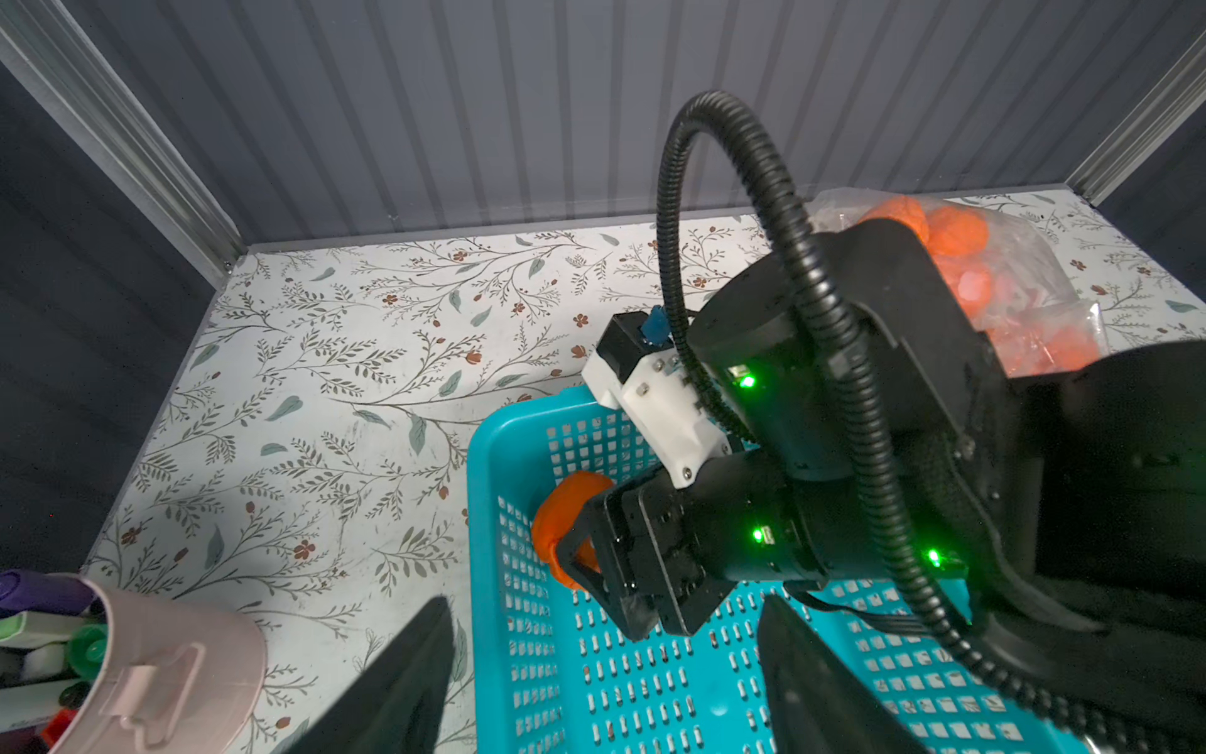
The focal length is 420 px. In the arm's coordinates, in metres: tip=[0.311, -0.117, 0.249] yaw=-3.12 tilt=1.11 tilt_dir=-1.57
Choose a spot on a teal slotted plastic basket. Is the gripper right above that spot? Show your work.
Teal slotted plastic basket: pixel (580, 689)
Where the gripper would land: (592, 679)
Offset right in the image ≈ -0.008 m
Offset up in the image ≈ -0.006 m
Image right, in the arm's axes = (cos(yaw), sin(yaw)) = (cos(-3.12), sin(-3.12)) = (-1.000, -0.022)
Image up, in the arm's axes = (-sin(yaw), cos(yaw)) = (0.022, -1.000)
Move = offset right × image right + offset up × image up = -0.008 × (-1.000, -0.022) + (-0.006) × (0.022, -1.000) = (0.008, 0.006) m
Goal = tip + move = (0.311, -0.117) + (0.008, 0.006) = (0.319, -0.111) m
Length of the move = √(0.008² + 0.006²) = 0.010 m
Lined up (within 0.02 m)? 0.010 < 0.02, so yes
